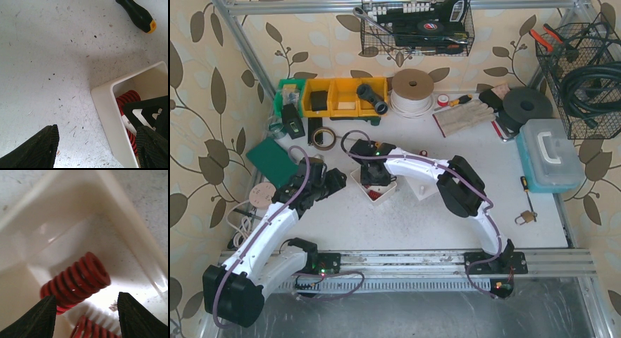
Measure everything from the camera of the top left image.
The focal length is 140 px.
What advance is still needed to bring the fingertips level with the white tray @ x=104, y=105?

8.8 cm

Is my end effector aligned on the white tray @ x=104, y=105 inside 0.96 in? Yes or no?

No

